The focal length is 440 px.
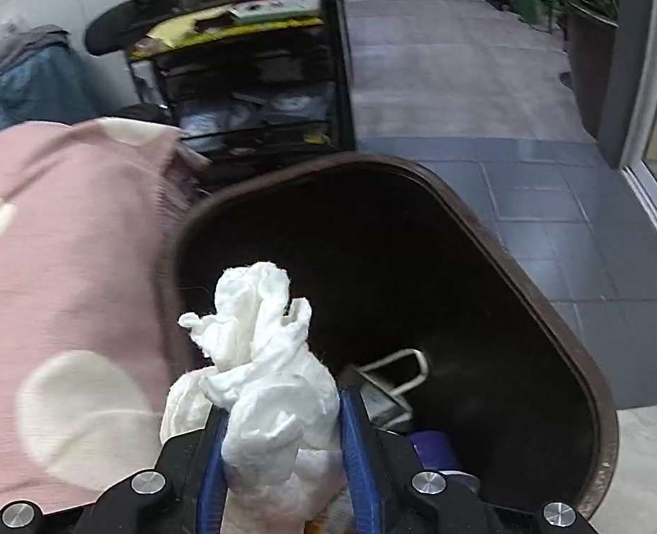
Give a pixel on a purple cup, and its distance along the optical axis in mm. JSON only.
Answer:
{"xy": [435, 450], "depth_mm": 370}

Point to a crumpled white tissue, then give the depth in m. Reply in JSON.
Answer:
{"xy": [268, 375], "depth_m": 0.104}

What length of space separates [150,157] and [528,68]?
257.9 centimetres

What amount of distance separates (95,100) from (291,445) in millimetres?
1394

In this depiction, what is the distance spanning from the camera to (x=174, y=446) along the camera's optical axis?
0.087 meters

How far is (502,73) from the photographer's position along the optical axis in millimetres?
2204

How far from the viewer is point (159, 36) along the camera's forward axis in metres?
0.600

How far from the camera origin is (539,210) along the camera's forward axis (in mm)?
1214

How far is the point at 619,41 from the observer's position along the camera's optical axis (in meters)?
1.051

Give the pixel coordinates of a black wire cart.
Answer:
(246,68)

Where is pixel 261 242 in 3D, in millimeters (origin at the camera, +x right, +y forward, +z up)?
(-54, 349, 20)

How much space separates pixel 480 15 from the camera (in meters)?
3.069

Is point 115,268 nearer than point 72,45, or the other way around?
point 115,268

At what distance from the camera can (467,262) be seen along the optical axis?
29.0 centimetres

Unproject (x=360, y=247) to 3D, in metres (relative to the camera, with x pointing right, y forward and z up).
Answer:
(0.028, 0.384, 0.017)

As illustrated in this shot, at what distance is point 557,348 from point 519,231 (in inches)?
41.09

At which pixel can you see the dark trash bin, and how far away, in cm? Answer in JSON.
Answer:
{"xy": [560, 346], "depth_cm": 21.5}

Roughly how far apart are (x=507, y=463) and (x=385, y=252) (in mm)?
204

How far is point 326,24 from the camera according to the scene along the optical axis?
0.605 meters

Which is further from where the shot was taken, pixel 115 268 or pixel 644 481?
pixel 644 481

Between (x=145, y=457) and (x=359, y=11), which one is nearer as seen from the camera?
(x=145, y=457)
